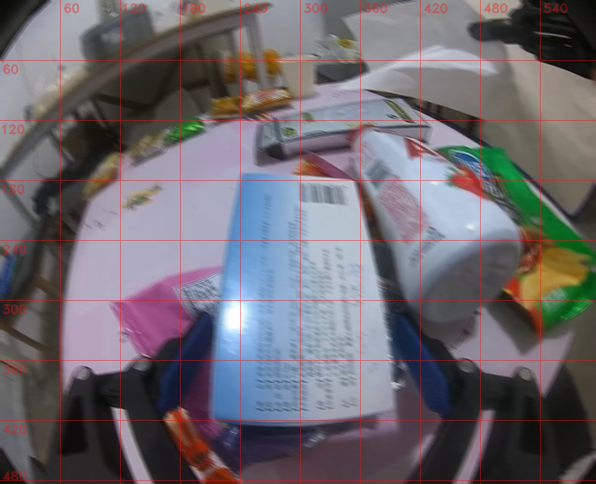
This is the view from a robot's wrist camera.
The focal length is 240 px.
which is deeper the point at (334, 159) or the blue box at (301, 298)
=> Of the point at (334, 159) and the blue box at (301, 298), the one farther from the camera is the point at (334, 159).
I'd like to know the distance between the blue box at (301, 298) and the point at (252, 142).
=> Measured point to point, the blue box at (301, 298) and the point at (252, 142) are 267 millimeters apart.
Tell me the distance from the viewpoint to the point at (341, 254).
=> The point at (341, 254) is at a depth of 108 millimeters.
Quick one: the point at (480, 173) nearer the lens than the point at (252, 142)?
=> Yes
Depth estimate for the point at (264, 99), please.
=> The camera is separated from the point at (264, 99) by 372 millimeters.
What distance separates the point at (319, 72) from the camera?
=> The point at (319, 72) has a depth from the camera of 787 millimeters.
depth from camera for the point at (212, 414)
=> From where the picture was taken, the point at (212, 414) is about 62 millimeters away.
